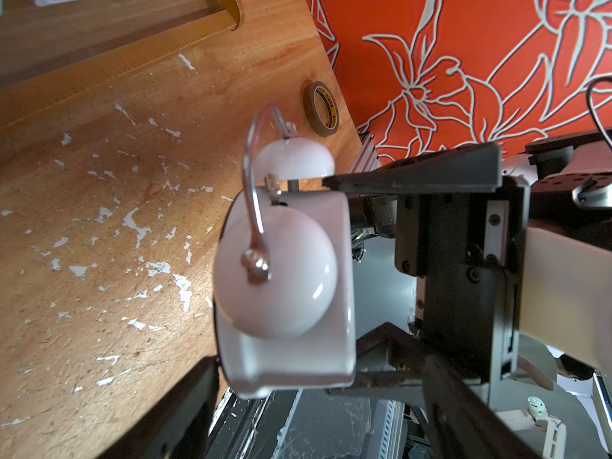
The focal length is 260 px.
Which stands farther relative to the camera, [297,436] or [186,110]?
[297,436]

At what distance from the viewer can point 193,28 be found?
0.289 meters

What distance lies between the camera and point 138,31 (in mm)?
257

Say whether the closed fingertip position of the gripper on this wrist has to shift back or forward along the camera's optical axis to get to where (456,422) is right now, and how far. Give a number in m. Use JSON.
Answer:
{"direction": "back", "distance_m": 0.029}

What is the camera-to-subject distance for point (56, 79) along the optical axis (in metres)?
0.195

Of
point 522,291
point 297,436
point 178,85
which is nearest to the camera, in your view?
point 522,291

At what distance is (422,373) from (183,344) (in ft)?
0.750

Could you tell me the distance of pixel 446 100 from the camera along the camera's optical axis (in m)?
0.609

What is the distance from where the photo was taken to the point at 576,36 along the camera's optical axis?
0.449 metres

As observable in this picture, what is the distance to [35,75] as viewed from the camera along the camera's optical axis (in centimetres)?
19.9

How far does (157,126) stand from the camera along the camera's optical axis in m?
0.271

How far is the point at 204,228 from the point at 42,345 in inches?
5.92

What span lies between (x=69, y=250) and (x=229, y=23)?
0.300m

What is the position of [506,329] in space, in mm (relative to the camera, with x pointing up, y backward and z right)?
(-51, -137, 110)

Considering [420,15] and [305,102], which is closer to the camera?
[305,102]

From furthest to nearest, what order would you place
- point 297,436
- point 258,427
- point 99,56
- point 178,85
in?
point 297,436 > point 258,427 > point 178,85 > point 99,56

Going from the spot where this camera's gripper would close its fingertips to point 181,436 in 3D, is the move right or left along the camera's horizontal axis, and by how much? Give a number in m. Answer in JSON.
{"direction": "left", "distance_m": 0.042}

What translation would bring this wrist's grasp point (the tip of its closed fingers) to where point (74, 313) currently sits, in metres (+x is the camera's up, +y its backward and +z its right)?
(-0.013, -0.112, -0.182)

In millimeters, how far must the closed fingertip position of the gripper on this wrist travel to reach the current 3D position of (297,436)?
366

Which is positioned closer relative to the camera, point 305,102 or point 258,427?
point 258,427

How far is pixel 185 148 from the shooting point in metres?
0.291

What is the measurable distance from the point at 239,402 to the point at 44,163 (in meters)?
0.289

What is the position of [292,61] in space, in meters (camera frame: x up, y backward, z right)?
(0.291, -0.470, -0.025)

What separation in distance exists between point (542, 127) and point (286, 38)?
1.949 ft

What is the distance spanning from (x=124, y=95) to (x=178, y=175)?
0.081 meters

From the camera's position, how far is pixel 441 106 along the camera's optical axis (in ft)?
2.040

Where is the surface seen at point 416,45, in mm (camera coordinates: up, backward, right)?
(397, -569, 255)
